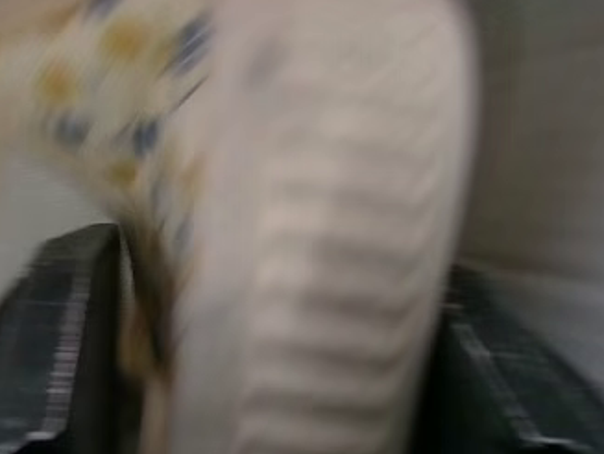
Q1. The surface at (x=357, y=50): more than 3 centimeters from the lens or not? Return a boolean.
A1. true

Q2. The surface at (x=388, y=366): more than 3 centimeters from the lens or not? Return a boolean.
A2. true

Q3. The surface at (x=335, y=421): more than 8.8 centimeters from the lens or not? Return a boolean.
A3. false

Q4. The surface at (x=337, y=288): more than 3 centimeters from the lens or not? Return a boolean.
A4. true

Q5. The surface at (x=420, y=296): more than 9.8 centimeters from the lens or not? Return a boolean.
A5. false

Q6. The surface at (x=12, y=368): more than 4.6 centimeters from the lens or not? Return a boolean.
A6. true

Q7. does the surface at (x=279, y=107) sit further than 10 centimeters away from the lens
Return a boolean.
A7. false

